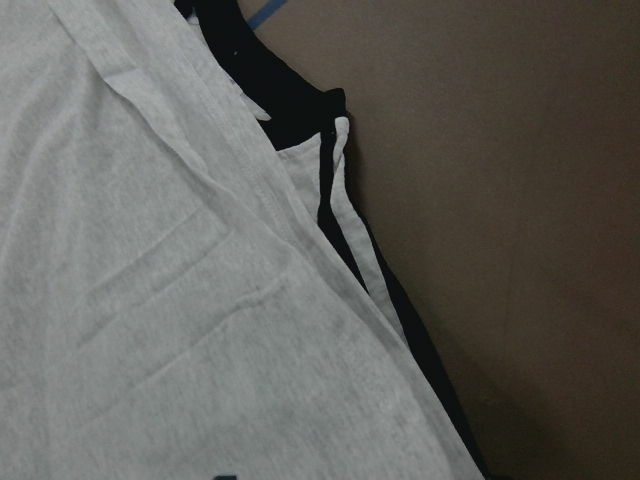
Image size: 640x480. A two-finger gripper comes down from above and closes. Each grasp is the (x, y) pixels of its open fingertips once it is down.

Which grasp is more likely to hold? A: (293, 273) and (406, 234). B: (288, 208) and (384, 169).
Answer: B

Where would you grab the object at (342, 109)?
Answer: [[300, 186], [374, 163]]

